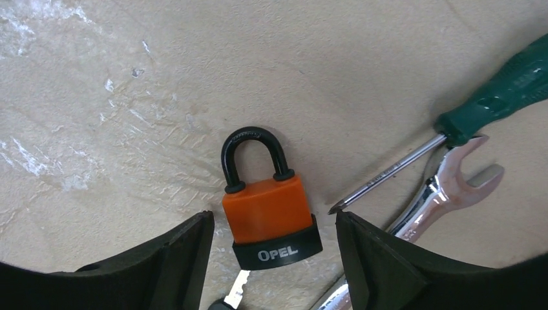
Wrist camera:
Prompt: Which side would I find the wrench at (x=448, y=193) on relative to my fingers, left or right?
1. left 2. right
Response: 2

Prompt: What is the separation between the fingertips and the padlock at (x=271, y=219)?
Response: 0.9 centimeters.

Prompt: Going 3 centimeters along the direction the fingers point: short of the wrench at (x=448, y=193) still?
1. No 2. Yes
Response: 1

